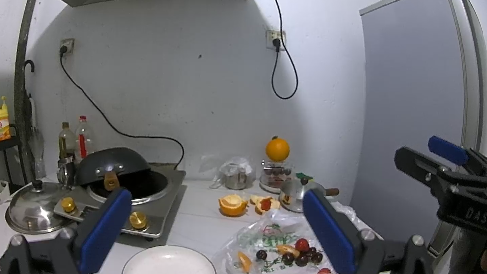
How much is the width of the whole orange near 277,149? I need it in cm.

9.6 centimetres

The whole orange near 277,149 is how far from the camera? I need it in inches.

29.7 inches

